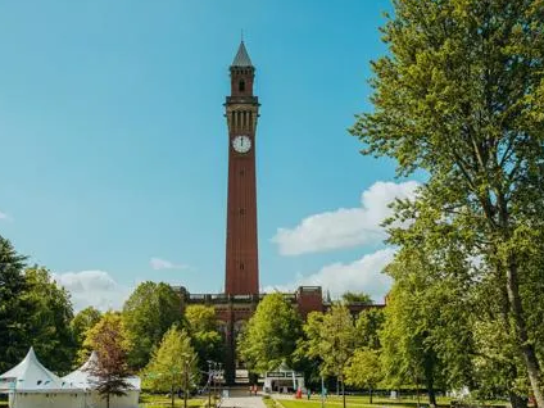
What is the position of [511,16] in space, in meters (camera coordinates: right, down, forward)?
(7.67, -6.04, 17.78)

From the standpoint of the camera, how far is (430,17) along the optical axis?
18.5 metres

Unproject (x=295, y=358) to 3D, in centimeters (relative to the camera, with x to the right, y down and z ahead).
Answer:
(267, 1765, 6339)

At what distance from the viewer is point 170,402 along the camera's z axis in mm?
52858

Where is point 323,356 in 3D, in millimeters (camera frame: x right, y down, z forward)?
(4992, 14699, 53801)

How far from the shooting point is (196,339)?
6799 cm

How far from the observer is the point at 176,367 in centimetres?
4668

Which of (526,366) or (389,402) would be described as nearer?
(526,366)

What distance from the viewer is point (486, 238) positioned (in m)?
17.1

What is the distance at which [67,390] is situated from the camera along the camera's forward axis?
33093 millimetres

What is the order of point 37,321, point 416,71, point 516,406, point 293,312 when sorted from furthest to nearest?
1. point 293,312
2. point 37,321
3. point 516,406
4. point 416,71

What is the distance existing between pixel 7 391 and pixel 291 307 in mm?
42882

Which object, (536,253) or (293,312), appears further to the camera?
(293,312)

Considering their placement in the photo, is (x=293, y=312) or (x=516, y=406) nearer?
(x=516, y=406)

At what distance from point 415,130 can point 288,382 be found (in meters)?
52.3

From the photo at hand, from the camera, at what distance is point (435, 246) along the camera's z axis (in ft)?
56.5

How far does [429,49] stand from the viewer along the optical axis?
18.1 meters

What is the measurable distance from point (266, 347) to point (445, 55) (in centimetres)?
5335

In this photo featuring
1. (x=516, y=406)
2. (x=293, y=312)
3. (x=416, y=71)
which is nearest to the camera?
(x=416, y=71)

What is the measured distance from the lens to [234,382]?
77.4m

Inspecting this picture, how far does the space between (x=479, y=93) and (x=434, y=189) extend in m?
3.36

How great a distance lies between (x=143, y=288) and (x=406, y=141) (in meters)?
57.9

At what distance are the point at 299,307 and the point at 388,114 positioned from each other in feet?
203
